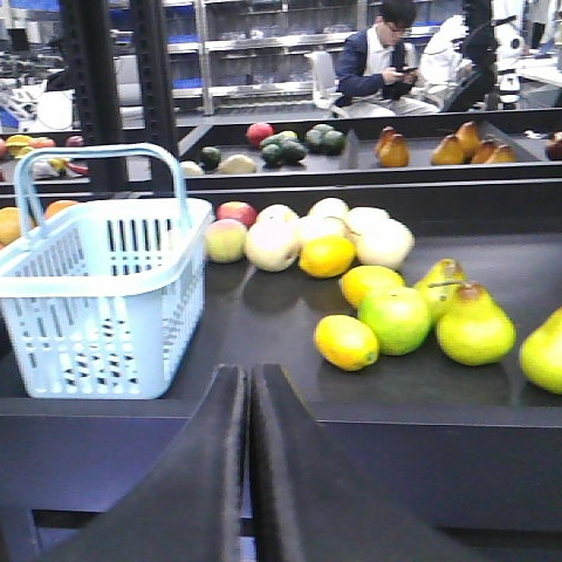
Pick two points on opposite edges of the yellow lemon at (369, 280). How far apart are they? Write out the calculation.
True span ≈ 6.8 cm
Opposite edges: (344, 293), (392, 270)
Span in the image = √((392 - 344)² + (293 - 270)²) = 53 px
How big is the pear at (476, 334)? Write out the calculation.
True span ≈ 7.6 cm
Opposite edges: (450, 303), (498, 361)
Span in the image = √((498 - 450)² + (361 - 303)²) = 75 px
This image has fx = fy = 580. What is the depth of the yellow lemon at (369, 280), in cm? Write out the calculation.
Depth = focal length · true span / span in the image = 580 · 6.8 / 53 = 74.4 cm
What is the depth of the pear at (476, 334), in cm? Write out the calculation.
Depth = focal length · true span / span in the image = 580 · 7.6 / 75 = 58.8 cm
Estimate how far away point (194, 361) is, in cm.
67.5
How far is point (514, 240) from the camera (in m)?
0.97
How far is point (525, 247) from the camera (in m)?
0.94
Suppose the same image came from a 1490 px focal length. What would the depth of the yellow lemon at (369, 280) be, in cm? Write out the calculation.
Depth = focal length · true span / span in the image = 1490 · 6.8 / 53 = 191.2 cm
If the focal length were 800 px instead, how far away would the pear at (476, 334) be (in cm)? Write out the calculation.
Depth = focal length · true span / span in the image = 800 · 7.6 / 75 = 81.1 cm
